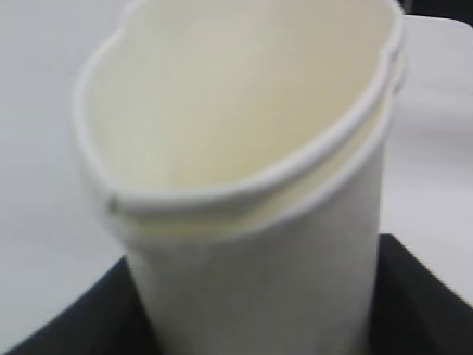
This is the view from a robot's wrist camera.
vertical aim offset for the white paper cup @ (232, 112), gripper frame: up by 3cm
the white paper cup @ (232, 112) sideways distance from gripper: left by 1cm
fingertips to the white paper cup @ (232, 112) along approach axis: 1cm
